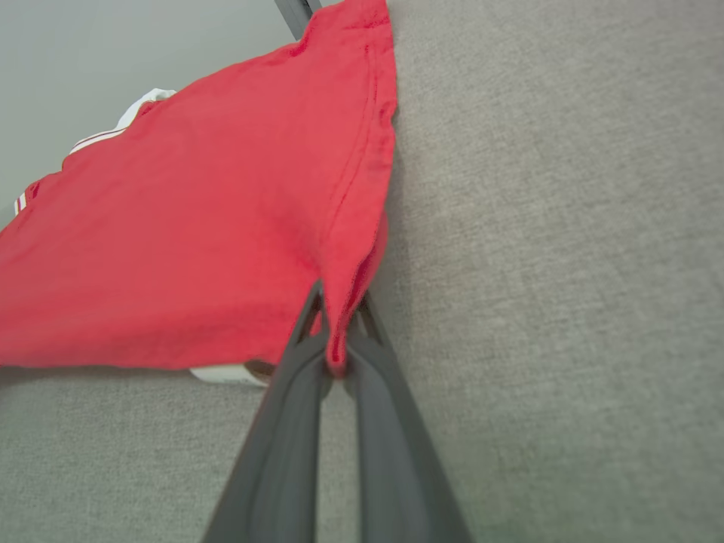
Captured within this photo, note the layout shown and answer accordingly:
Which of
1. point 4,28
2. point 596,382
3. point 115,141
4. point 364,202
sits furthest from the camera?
point 4,28

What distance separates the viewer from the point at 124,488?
143 millimetres

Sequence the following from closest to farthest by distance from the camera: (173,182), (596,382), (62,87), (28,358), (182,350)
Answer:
(596,382) < (182,350) < (28,358) < (173,182) < (62,87)

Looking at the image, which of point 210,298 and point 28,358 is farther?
point 28,358

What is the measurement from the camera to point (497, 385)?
111 millimetres

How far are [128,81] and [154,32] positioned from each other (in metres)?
0.120

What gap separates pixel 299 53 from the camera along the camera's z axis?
28.0 centimetres

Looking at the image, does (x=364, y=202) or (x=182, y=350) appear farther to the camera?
(x=182, y=350)

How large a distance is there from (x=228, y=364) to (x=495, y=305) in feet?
0.338

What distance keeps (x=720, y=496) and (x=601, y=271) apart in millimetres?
62

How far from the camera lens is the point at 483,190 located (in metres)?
0.146

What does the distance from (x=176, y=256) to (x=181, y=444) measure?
96mm

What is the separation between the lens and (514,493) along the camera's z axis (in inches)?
3.85

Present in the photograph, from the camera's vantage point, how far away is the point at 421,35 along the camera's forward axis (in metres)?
0.230

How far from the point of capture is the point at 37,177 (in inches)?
32.41

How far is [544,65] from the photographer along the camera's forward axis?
17.2 cm

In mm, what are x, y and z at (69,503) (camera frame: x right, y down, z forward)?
(-128, 102, 149)

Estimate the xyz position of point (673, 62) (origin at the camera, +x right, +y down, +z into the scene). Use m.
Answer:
(0.124, -0.083, 0.146)

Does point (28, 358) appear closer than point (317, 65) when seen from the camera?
Yes

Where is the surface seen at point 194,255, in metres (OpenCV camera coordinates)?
(-0.087, -0.009, 0.186)

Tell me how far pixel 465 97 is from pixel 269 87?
0.491 feet

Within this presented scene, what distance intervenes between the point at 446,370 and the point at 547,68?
0.147m

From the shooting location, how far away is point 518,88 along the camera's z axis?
0.169 meters
